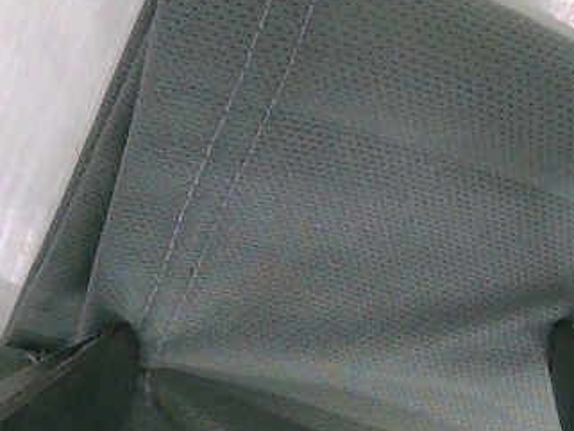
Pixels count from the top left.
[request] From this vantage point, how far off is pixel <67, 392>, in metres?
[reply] 0.12
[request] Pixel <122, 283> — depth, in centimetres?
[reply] 14
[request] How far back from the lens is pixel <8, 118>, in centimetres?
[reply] 13
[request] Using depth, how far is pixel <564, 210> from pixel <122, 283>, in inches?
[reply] 3
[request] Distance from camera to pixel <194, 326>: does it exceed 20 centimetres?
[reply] no
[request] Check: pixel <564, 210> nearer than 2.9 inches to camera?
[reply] no
